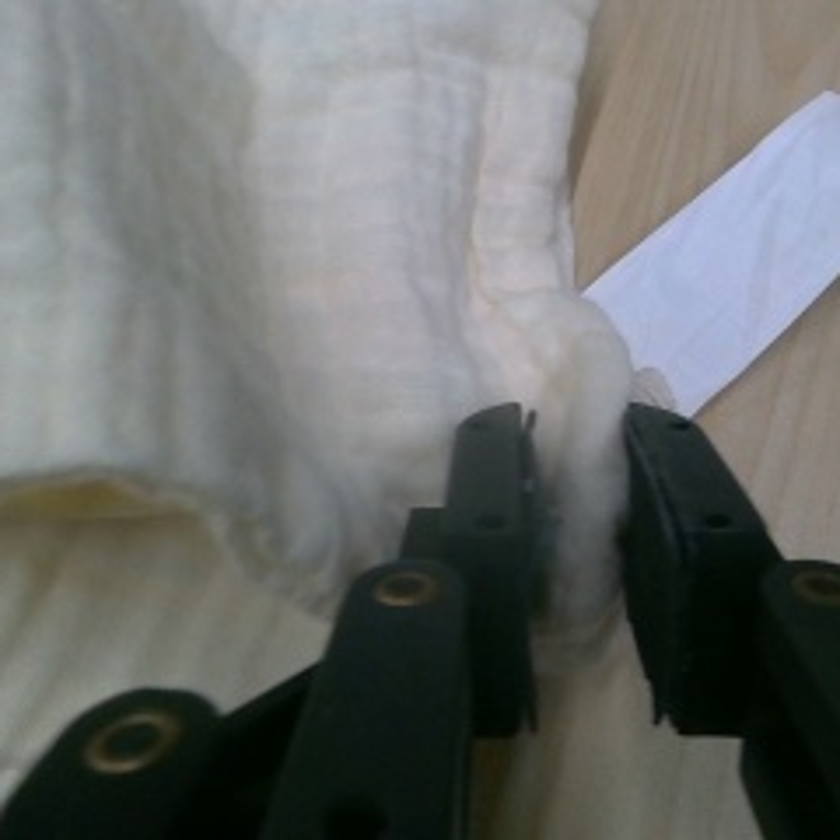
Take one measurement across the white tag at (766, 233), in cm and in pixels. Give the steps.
Real size ≈ 2.9 cm
Opposite edges: (720, 179), (817, 294)
Apparent size = sqrt((817 - 720)^2 + (294 - 179)^2) = 150 px
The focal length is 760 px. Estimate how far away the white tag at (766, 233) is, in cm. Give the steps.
Depth = focal length * real size / apparent size = 760 * 2.9 / 150 = 14.7 cm
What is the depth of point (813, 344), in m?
0.135
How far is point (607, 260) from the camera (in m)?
0.138
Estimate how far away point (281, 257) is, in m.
0.103
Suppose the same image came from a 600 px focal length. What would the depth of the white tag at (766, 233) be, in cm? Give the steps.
Depth = focal length * real size / apparent size = 600 * 2.9 / 150 = 11.6 cm
